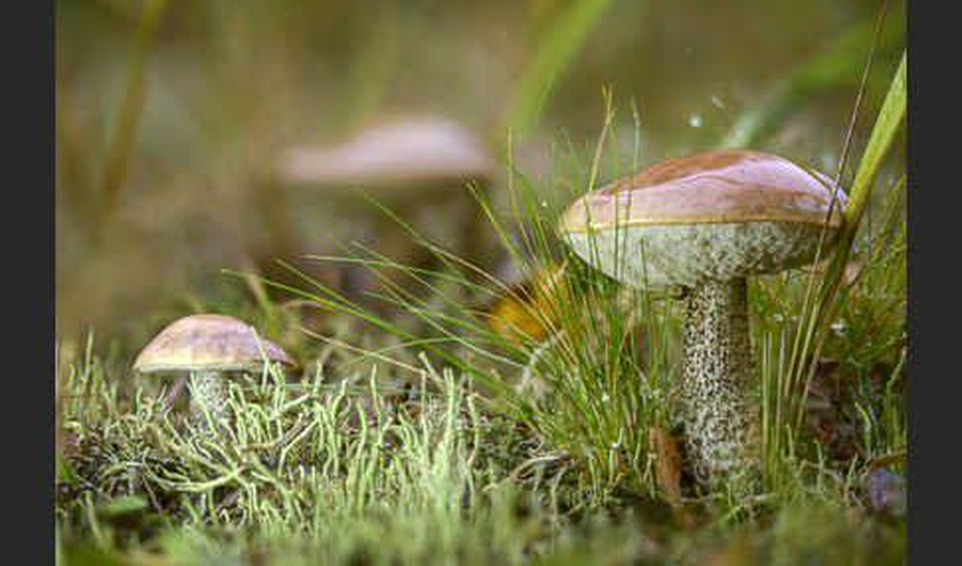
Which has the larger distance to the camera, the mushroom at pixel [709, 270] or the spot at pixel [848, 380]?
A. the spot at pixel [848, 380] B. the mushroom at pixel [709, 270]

A. the spot at pixel [848, 380]

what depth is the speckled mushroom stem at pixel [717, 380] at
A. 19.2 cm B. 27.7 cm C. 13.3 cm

B. 27.7 cm

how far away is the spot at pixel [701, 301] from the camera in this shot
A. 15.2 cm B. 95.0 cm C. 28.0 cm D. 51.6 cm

C. 28.0 cm

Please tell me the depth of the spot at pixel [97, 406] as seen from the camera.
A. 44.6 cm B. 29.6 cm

B. 29.6 cm

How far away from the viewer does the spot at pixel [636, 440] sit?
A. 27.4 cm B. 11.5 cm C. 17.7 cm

A. 27.4 cm

